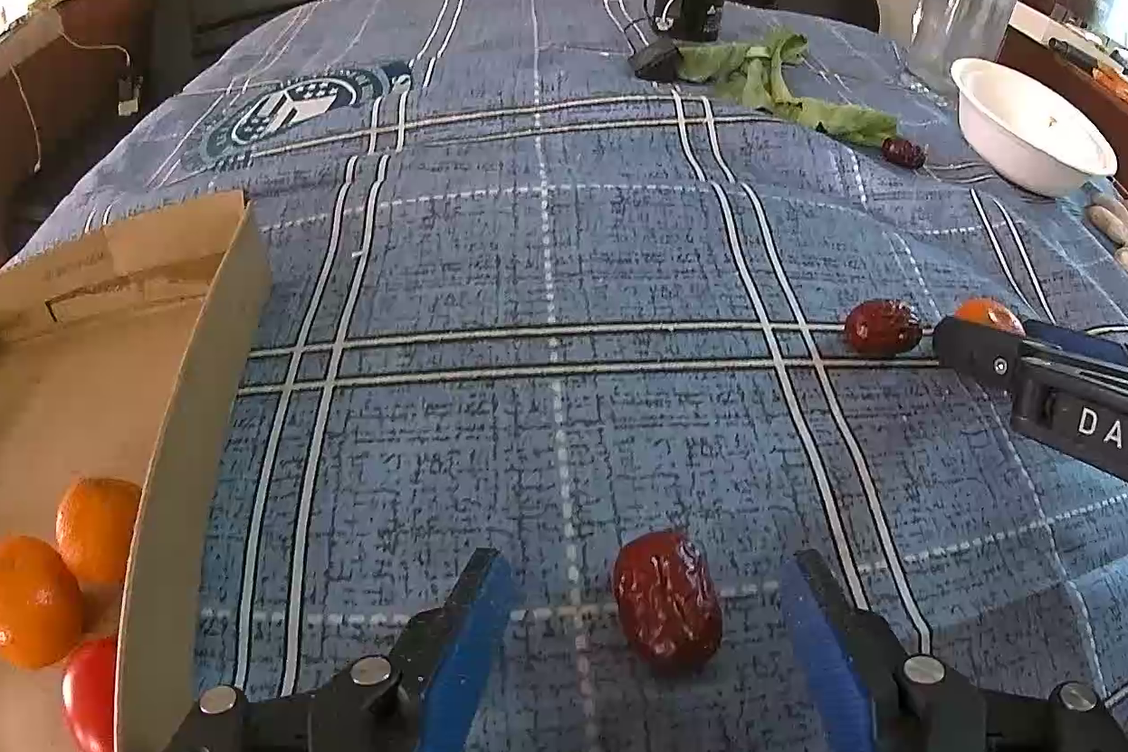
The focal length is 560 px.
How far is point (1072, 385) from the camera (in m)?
0.10
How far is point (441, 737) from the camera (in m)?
0.06
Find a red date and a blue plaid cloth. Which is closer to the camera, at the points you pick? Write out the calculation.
Red date: at (666, 599), depth ~ 11.1 cm
Blue plaid cloth: at (560, 276), depth ~ 18.2 cm
Depths: 11.1 < 18.2
Answer: red date
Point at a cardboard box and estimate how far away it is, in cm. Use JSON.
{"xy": [198, 385], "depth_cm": 10.6}
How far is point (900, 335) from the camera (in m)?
0.17
